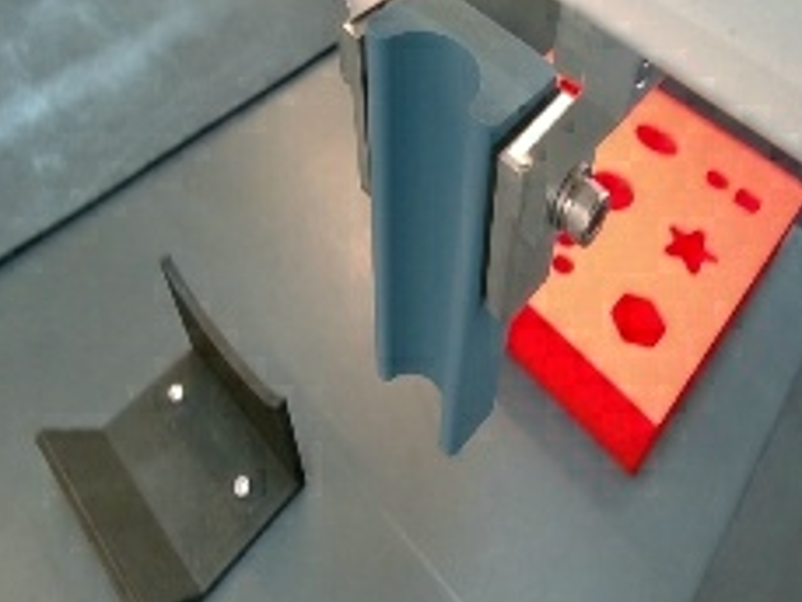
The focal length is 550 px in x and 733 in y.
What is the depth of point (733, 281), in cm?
37.2
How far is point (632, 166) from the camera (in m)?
0.429
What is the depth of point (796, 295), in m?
0.435
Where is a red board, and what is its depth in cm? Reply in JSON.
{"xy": [618, 327], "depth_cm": 35.4}
